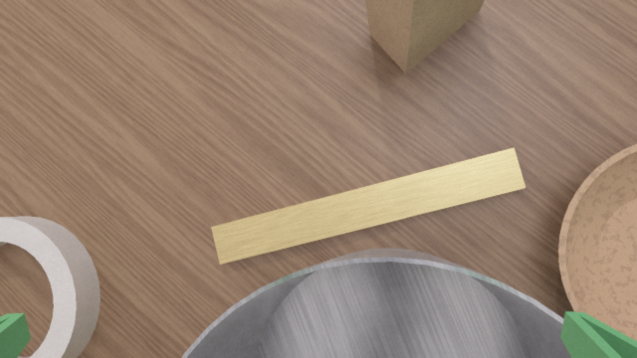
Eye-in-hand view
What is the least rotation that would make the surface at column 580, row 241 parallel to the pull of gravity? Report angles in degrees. 50
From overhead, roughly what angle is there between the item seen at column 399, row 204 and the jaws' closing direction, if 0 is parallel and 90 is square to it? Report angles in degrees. 14
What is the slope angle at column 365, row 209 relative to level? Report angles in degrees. 0
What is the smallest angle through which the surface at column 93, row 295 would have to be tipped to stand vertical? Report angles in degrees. 0
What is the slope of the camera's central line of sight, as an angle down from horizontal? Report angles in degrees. 81
